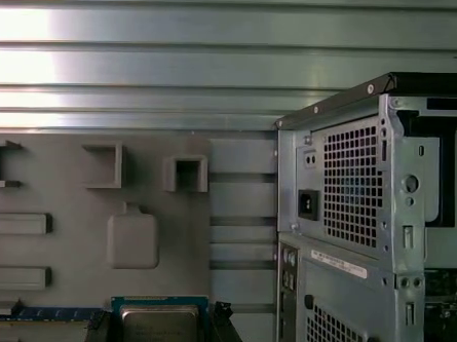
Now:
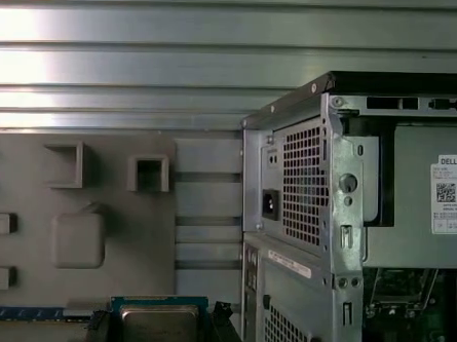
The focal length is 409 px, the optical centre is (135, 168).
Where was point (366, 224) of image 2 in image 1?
[426, 224]
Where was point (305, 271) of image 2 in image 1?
[359, 271]
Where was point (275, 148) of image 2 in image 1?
[314, 148]
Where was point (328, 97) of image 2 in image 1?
[387, 97]
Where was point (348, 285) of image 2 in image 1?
[410, 285]
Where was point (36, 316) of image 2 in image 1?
[73, 317]
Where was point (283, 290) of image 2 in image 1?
[331, 290]
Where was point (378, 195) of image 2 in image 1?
[438, 196]
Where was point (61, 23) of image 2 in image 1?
[94, 23]
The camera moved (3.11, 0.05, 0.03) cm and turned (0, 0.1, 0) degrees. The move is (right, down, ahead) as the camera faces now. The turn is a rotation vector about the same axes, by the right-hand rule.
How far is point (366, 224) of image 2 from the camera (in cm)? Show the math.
Same point in image 1: (426, 224)
Lens distortion: too large to triangulate
Depth: about 20.6 cm
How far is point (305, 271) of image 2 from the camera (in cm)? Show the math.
Same point in image 1: (359, 271)
Lens distortion: small
Without the rotation = (359, 271) rotated by (0, -0.1, 0) degrees = (358, 271)
Shift in x = 358 - 305 = 53 px
Pixels from centre = 358 - 135 = 223 px
Depth = (focal length * move right - pixels from centre * move ahead) / shift = (409 * 3.11 - 223 * 0.03) / 53 = (1271.99 - 6.69) / 53 = 1265.3 / 53 = 23.9 cm
